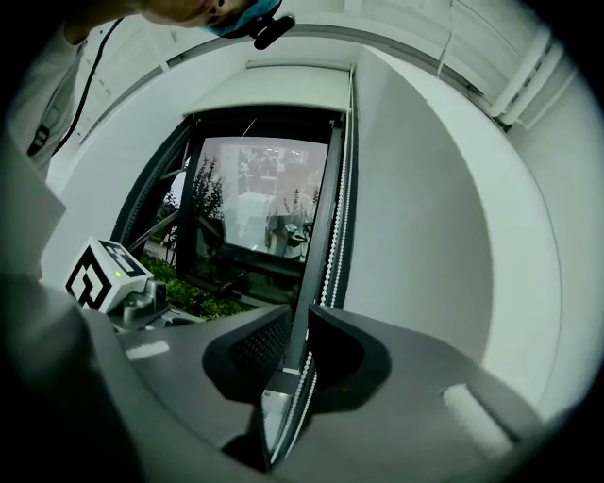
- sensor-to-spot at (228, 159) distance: 21.8 inches
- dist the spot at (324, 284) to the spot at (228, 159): 25.5 inches
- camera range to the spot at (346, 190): 12.2 inches
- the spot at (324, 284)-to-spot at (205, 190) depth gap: 11.4 inches
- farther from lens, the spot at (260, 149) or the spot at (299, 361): The spot at (260, 149)
